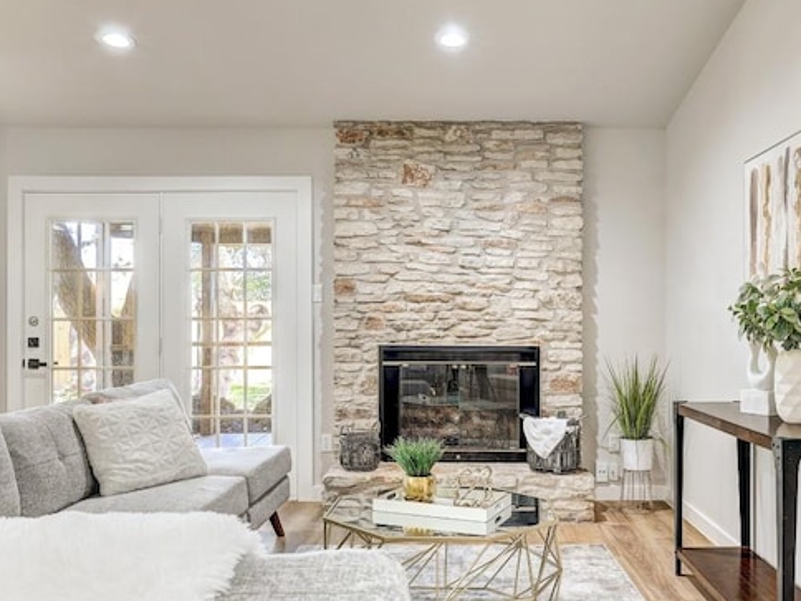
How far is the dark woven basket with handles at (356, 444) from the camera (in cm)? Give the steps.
Endpoints: (352, 424), (352, 471)
Real size ~ 29.9 cm
Size in pixels = 471 - 424 = 47 px
Focal length ~ 650 px
Distance from the camera = focal length * real size / size in pixels = 650 * 29.9 / 47 = 413.5 cm
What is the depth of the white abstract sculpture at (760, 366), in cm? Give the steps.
Endpoints: (760, 344), (759, 390)
Real size ~ 18.9 cm
Size in pixels = sqrt((760 - 759)**2 + (390 - 344)**2) = 46 px
Distance from the camera = focal length * real size / size in pixels = 650 * 18.9 / 46 = 267.1 cm
